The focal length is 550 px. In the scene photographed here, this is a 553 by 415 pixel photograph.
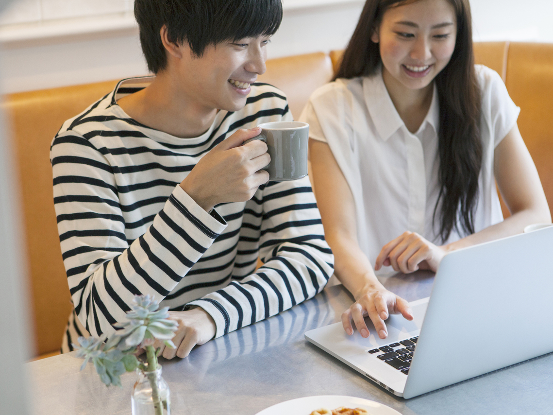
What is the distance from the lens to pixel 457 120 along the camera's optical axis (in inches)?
55.4

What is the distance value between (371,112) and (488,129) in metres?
0.31

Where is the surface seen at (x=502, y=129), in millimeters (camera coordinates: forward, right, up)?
(1452, 596, 205)

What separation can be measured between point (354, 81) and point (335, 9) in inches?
29.6

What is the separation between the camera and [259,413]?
617mm

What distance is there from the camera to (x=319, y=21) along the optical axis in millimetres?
2090

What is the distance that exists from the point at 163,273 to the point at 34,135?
3.00ft

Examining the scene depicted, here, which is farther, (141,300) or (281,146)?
(281,146)

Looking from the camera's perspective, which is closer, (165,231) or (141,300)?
(141,300)

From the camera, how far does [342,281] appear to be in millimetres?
1053

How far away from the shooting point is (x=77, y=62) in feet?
5.58

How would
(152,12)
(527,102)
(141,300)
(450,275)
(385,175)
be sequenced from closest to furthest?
(141,300), (450,275), (152,12), (385,175), (527,102)

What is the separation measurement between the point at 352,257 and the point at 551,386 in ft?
1.64

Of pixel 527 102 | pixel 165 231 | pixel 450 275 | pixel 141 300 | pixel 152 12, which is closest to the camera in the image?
pixel 141 300

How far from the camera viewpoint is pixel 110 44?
174 cm

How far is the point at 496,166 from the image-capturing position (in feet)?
4.93

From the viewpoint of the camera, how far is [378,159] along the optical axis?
1.44m

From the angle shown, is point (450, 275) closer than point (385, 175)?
Yes

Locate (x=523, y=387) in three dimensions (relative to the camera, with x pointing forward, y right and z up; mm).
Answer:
(671, 301, -219)

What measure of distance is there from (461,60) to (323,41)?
817 mm

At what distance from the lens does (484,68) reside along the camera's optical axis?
59.4 inches

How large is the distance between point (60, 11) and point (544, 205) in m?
1.44

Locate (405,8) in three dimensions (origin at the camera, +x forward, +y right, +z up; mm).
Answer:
(1308, 305, 471)
